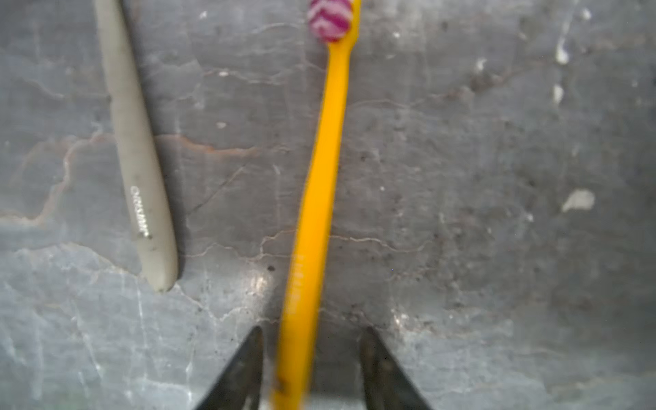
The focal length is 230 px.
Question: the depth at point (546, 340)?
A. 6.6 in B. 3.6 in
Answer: B.

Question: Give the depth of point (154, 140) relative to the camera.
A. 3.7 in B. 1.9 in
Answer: A.

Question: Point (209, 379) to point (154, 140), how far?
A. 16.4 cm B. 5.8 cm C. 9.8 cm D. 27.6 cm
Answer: C.

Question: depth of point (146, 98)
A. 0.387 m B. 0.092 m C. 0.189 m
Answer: B.

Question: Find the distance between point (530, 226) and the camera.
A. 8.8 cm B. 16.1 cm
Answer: A.

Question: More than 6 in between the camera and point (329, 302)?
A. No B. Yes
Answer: A.

